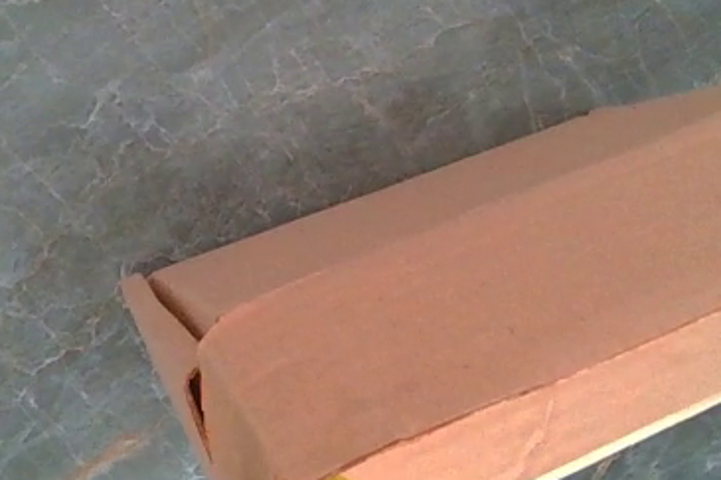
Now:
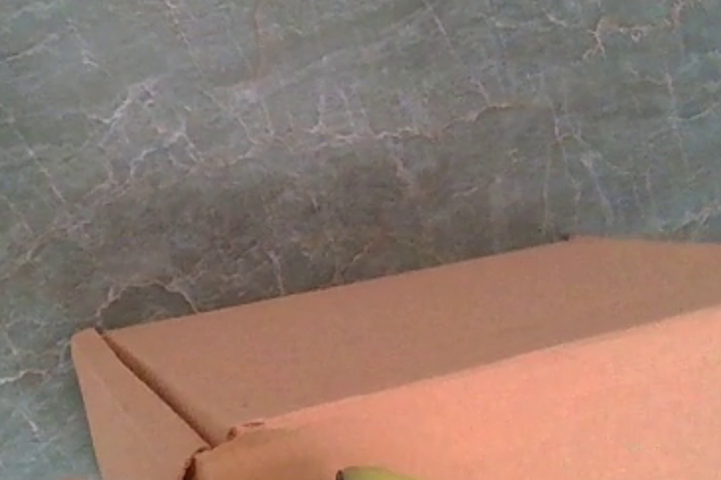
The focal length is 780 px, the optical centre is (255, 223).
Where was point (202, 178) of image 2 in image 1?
[180, 157]
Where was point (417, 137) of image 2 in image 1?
[377, 74]
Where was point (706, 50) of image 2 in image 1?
out of view
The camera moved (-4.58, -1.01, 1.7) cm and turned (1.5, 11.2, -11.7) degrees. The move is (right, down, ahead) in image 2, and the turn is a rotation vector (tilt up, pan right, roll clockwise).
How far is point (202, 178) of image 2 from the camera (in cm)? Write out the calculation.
Same point in image 1: (180, 157)
Lens distortion: small
Corrected for the turn = (180, 157) rotated by (-1.5, -11.2, 11.7) degrees = (36, 145)
Shift in x = 36 - 202 = -166 px
Pixels from centre = 36 - 255 = -219 px
Depth = (focal length × move right - pixels from centre × move ahead) / shift = (780 × (-4.58) - (-219) × 1.7) / (-166) = (-3572.4 - (-372.3)) / (-166) = -3200.1 / (-166) = 19.3 cm
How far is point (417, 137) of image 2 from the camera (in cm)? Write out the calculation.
Same point in image 1: (377, 74)
Lens distortion: small
Corrected for the turn = (377, 74) rotated by (-1.5, -11.2, 11.7) degrees = (249, 109)
Shift in x = 249 - 417 = -168 px
Pixels from centre = 249 - 255 = -6 px
Depth = (focal length × move right - pixels from centre × move ahead) / shift = (780 × (-4.58) - (-6) × 1.7) / (-168) = (-3572.4 - (-10.2)) / (-168) = -3562.2 / (-168) = 21.2 cm
